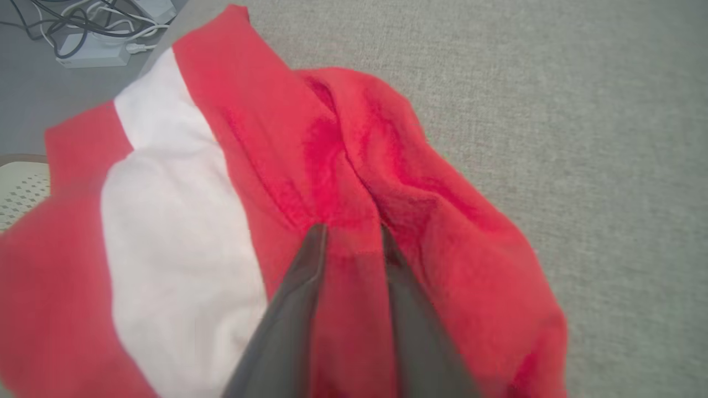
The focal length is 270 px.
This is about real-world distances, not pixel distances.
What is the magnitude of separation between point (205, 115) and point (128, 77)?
781 mm

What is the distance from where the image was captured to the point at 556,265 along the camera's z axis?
0.332ft

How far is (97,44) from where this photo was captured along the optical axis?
663 mm

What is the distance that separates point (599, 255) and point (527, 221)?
29 mm

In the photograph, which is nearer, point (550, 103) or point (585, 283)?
point (585, 283)

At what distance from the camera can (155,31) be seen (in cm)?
68.0

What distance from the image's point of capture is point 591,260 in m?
0.10

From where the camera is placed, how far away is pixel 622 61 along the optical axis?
0.13 m

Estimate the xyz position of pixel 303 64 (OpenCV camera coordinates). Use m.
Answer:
(-0.027, -0.080, 0.147)

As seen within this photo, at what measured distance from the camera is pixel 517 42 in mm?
140

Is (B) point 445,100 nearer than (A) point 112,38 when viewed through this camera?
Yes

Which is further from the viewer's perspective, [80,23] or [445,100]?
[80,23]

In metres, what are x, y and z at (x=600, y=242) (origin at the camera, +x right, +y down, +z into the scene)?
(0.096, 0.013, 0.103)

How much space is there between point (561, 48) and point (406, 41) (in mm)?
81

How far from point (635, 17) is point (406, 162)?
0.575 ft

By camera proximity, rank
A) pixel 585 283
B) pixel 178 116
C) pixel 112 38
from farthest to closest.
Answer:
pixel 112 38
pixel 178 116
pixel 585 283

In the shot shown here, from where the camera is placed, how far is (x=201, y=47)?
0.13 metres

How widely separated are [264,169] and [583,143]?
13.9 cm

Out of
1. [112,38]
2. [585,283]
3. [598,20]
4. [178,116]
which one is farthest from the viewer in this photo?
[112,38]

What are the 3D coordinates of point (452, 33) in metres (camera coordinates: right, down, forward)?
(0.054, -0.096, 0.146)

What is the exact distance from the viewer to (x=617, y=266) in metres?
0.10

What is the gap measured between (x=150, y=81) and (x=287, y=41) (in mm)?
75

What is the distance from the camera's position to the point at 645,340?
0.299 ft
